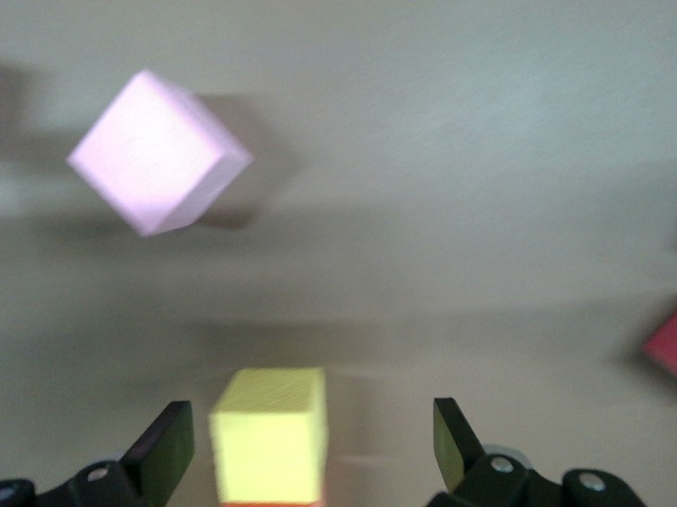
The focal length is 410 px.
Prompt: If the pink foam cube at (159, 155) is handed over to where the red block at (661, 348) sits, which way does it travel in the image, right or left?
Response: right

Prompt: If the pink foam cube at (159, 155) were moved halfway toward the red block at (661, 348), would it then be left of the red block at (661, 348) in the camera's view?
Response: yes

